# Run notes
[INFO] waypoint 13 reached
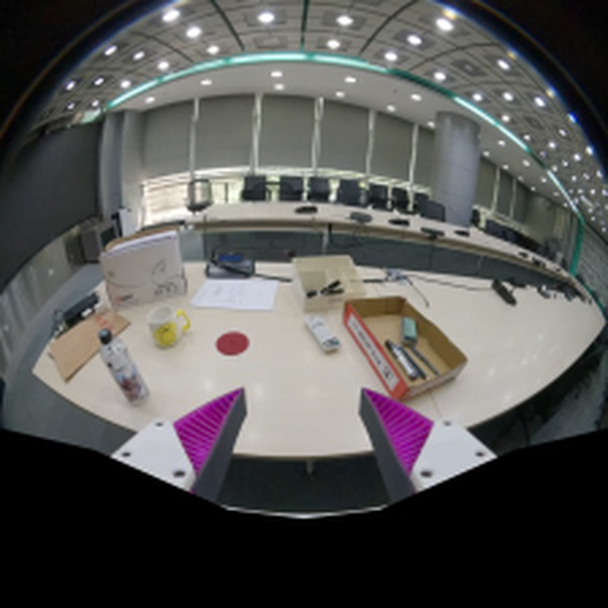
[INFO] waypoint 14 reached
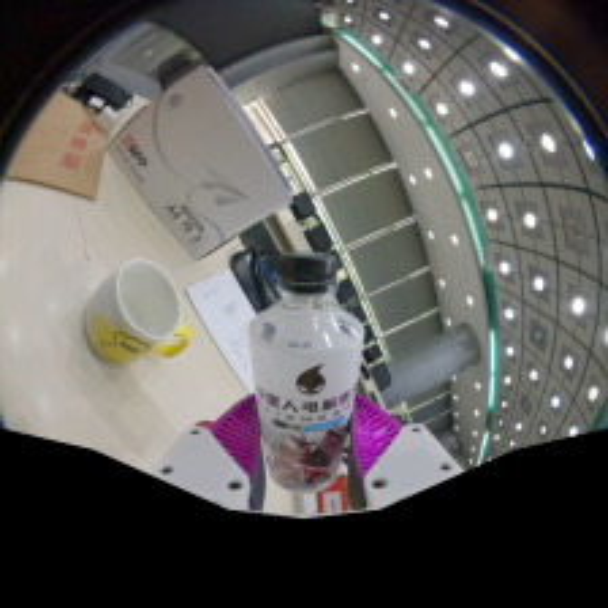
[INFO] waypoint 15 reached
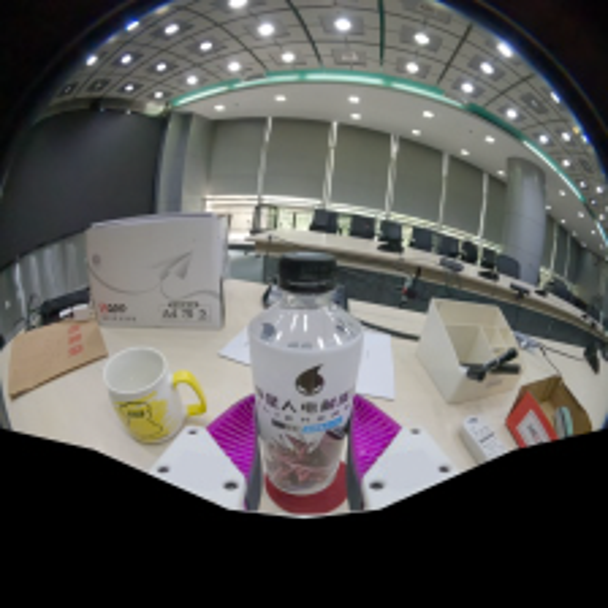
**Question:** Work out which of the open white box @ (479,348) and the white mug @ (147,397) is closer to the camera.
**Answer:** The white mug

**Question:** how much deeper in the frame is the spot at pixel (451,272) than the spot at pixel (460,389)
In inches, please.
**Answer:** 46.9 inches

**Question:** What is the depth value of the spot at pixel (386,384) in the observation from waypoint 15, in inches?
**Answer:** 13.8 inches

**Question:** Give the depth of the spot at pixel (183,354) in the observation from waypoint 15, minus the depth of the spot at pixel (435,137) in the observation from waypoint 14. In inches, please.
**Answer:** -75.1 inches

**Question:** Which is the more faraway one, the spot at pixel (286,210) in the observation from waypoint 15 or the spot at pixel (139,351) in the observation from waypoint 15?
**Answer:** The spot at pixel (286,210) in the observation from waypoint 15

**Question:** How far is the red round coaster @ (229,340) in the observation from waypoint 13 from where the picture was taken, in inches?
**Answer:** 24.4 inches

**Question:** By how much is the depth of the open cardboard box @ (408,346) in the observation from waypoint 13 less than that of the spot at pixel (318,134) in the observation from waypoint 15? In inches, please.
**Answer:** 132.4 inches

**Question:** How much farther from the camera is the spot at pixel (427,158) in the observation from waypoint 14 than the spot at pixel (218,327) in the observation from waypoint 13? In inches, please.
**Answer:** 86.1 inches

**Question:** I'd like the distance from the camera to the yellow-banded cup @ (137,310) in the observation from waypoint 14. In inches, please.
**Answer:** 8.6 inches

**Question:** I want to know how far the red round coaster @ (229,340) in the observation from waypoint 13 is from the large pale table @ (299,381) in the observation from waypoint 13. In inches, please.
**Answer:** 9.0 inches

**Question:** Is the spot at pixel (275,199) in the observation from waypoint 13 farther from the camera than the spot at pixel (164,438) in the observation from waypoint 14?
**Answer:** Yes

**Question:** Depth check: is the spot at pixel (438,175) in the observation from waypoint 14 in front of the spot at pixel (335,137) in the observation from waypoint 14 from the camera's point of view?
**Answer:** Yes

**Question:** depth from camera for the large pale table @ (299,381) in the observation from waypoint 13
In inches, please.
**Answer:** 20.7 inches

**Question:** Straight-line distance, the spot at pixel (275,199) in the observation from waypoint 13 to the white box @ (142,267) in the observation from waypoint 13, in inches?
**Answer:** 180.1 inches

